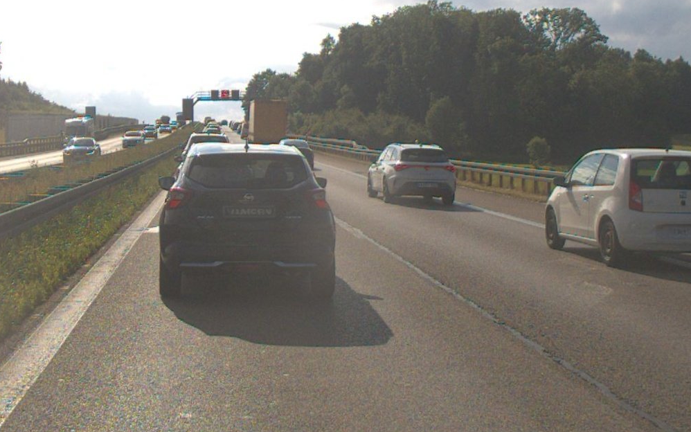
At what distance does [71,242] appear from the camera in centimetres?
1403

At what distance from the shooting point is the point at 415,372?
24.8ft

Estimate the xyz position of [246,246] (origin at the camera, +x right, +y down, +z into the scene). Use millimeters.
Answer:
(-935, 268, 10490)

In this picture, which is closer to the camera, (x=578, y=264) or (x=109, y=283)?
(x=109, y=283)

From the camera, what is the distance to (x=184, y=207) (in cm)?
1046

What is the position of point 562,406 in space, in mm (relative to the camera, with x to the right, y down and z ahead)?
(1254, 1052, 6766)

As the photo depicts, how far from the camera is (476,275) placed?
43.5 ft

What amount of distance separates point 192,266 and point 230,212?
1.94ft

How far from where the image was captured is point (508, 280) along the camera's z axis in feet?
41.8

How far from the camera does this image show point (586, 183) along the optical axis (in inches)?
645

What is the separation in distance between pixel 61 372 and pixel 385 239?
34.7ft

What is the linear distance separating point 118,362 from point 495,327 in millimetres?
3321

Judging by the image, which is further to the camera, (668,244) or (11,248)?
(668,244)

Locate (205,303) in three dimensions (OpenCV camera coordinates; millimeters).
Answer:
(-1306, 784, 10484)

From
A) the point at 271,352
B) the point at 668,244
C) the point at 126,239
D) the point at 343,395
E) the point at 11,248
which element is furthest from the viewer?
the point at 126,239

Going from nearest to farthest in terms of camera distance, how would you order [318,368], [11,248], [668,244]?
1. [318,368]
2. [11,248]
3. [668,244]

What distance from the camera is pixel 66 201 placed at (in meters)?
16.8

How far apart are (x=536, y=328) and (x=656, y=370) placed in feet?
5.53

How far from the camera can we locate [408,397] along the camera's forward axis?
684 cm

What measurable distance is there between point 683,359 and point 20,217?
280 inches

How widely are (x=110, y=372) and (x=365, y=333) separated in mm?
2435

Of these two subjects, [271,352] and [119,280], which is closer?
[271,352]

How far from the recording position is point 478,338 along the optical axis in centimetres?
893
